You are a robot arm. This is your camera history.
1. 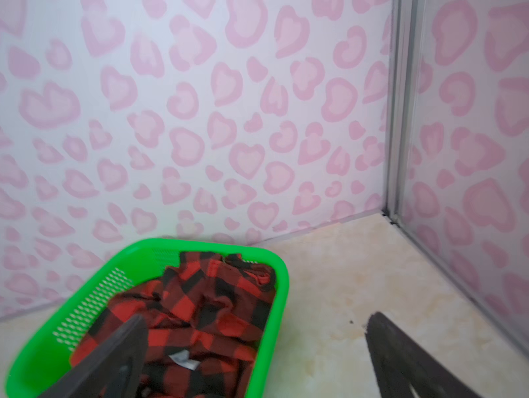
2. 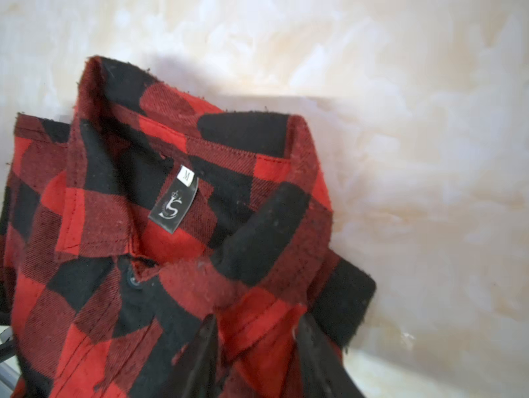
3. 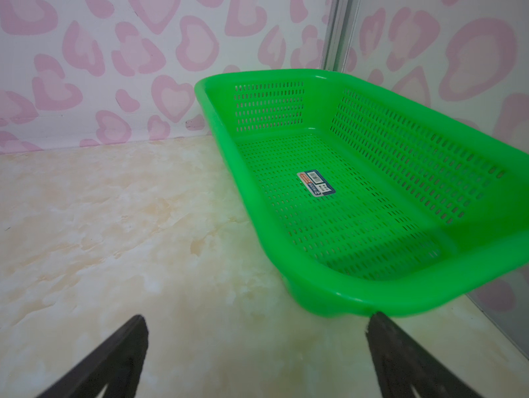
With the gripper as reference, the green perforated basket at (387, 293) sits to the right.
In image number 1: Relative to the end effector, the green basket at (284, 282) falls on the right.
